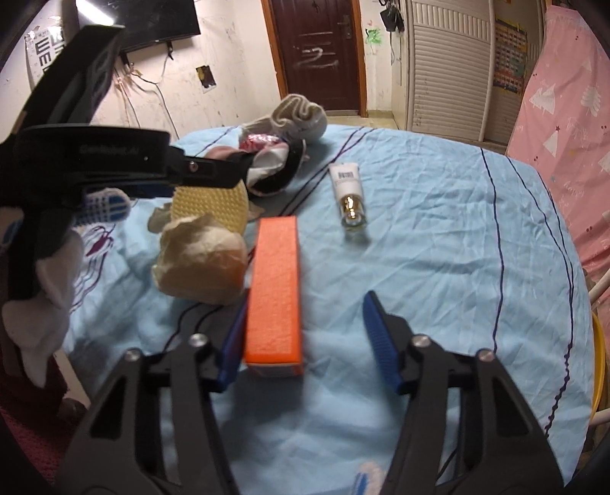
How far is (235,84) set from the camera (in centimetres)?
178.8

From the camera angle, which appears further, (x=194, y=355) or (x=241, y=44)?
(x=241, y=44)

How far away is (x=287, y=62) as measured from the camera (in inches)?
74.68

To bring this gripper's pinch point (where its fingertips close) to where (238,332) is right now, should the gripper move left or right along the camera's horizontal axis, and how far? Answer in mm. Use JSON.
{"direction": "left", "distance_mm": 29}

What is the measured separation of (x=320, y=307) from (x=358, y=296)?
0.02 m

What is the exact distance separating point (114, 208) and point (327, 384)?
166mm

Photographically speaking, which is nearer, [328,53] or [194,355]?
[194,355]

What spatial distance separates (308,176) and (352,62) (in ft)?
7.77

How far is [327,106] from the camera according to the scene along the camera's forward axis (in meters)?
2.24

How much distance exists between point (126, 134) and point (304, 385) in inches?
5.43

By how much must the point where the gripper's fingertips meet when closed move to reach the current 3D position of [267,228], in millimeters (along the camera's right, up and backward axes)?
(-26, 44, -9)

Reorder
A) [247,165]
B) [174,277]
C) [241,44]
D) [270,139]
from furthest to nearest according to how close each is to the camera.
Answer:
[241,44] > [270,139] > [247,165] > [174,277]

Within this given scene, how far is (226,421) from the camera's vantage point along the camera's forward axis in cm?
8.6

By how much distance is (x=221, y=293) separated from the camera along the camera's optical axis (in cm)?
12.0

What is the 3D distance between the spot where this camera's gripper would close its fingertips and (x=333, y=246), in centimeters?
4.5

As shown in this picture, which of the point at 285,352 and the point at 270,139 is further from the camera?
the point at 270,139

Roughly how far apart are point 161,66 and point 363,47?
1783mm

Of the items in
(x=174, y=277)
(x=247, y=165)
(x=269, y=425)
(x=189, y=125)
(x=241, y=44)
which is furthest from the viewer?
(x=241, y=44)

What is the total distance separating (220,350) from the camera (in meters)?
0.07

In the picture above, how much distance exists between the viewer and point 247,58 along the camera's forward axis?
6.029 feet

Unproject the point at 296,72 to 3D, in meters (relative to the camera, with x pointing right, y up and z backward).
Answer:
(-0.131, 1.732, -1.980)

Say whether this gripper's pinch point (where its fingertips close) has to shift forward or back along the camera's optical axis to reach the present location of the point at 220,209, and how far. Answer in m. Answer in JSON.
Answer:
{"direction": "forward", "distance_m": 0.027}

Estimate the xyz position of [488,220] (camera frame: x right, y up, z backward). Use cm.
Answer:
(14.9, 1.7, -15.3)

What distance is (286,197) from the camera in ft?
0.65

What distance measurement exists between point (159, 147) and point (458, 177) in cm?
23.8

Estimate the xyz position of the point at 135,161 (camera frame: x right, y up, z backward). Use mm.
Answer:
(-72, 33, -74)

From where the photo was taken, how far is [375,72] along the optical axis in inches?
71.96
